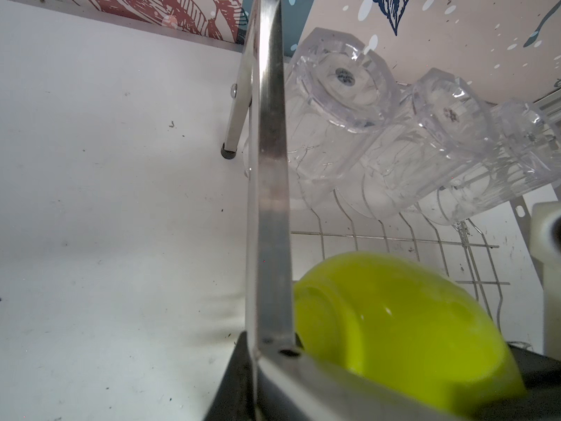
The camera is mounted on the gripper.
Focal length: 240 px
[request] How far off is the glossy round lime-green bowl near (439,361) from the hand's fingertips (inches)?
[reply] Close to 2.4 inches.
